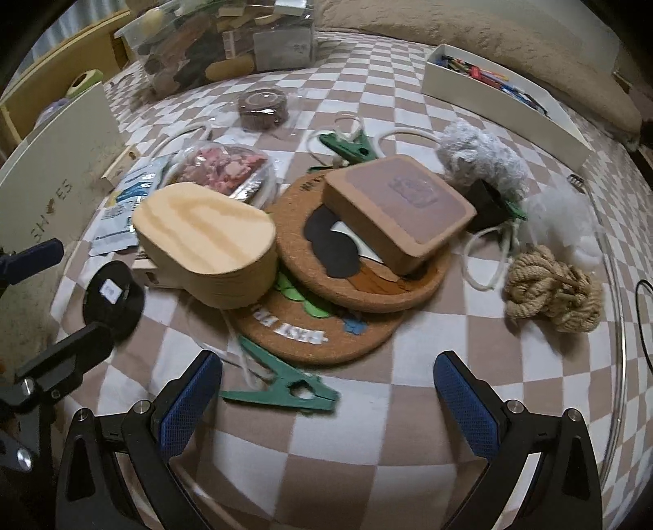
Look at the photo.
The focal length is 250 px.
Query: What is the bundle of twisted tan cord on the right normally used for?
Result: Tying or binding things
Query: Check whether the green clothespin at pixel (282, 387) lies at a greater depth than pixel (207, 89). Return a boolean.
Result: false
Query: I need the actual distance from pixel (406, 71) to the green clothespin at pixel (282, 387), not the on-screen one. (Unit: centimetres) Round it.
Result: 46
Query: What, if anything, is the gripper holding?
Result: Nothing
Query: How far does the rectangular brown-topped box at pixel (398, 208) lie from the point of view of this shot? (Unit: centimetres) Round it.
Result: 11
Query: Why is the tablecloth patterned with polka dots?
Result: The tablecloth does not have polka dots; it has a brown and white checked pattern.
